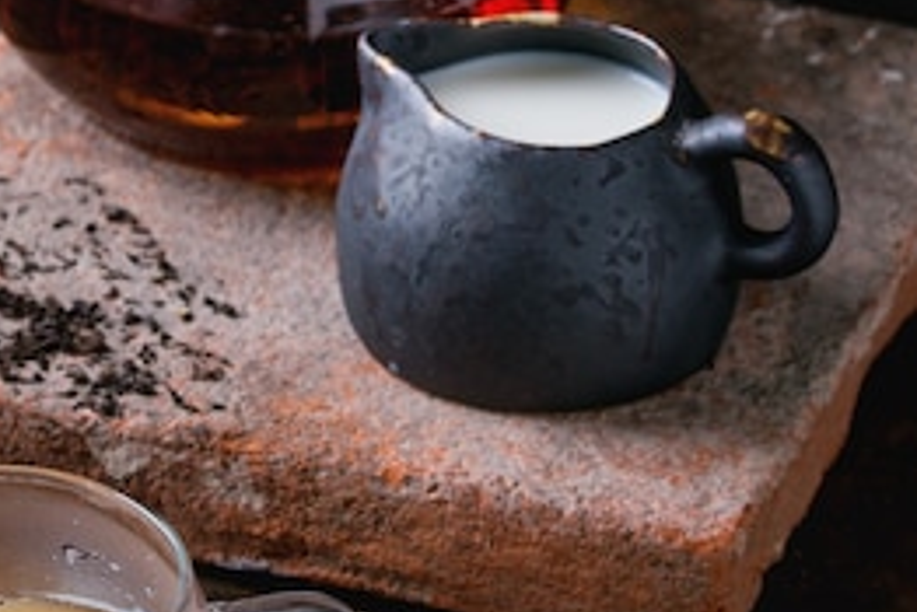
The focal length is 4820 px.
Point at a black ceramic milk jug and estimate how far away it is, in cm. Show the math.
Position in the image: (554, 211)
Edge pixels: (337, 197), (834, 229)
Size in pixels = √((834 − 337)² + (229 − 197)²) = 498 px
Physical size ≈ 11.4 cm
Distance from the camera = focal length × physical size ÷ size in pixels = 4820 × 11.4 ÷ 498 = 110.3 cm
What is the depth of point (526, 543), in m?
1.09
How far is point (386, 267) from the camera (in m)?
1.11
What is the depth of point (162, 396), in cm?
112.1
